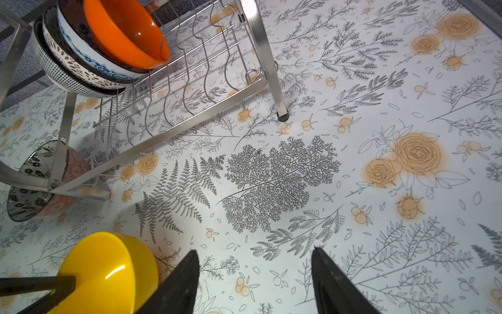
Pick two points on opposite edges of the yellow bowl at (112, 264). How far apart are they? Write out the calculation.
True size ≈ 10.9 cm
Edge pixels: (58, 273), (158, 273)
Size in the image = 158 − 58 = 100 px
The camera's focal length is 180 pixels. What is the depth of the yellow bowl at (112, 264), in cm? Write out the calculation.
Distance from the camera = focal length × true size ÷ size in the image = 180 × 10.9 ÷ 100 = 19.6 cm
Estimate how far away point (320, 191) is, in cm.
20.2
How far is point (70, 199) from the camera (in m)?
0.266
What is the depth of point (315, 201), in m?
0.200
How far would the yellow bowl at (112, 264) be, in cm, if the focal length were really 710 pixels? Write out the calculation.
Distance from the camera = focal length × true size ÷ size in the image = 710 × 10.9 ÷ 100 = 77.4 cm
